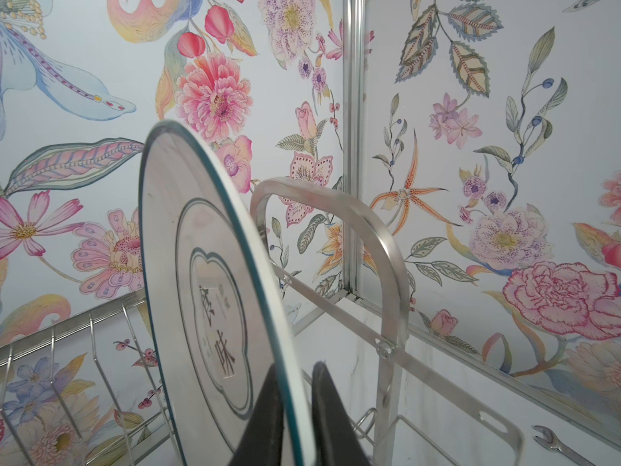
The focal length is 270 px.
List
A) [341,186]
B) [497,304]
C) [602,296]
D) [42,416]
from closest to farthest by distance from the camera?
1. [42,416]
2. [602,296]
3. [497,304]
4. [341,186]

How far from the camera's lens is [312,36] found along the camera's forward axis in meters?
0.511

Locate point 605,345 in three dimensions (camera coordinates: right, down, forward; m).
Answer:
(0.466, 0.167, 0.454)

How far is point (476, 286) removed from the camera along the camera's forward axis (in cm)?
56.7

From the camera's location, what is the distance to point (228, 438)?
0.524 feet

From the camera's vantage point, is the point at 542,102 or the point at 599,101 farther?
the point at 542,102

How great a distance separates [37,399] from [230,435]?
0.392m

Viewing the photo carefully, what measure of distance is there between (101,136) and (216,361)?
33.4cm

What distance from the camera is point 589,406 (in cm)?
49.6

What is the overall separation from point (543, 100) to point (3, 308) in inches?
30.21

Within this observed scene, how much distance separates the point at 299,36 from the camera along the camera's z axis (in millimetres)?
491

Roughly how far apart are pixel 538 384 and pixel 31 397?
2.740 feet

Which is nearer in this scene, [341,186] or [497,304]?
[497,304]

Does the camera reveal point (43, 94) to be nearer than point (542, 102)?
Yes

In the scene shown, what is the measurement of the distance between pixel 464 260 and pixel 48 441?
2.444 ft

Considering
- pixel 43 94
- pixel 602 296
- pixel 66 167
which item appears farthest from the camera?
pixel 602 296

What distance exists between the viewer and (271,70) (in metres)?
0.472

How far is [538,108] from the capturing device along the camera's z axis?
414 millimetres

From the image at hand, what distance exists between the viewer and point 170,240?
167 mm

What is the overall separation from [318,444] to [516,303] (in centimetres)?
59.8

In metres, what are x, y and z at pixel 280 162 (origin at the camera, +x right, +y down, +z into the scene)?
(-0.062, -0.134, 0.540)

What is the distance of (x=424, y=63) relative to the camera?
0.500m

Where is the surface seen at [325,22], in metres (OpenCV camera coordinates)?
(0.028, -0.387, 0.522)
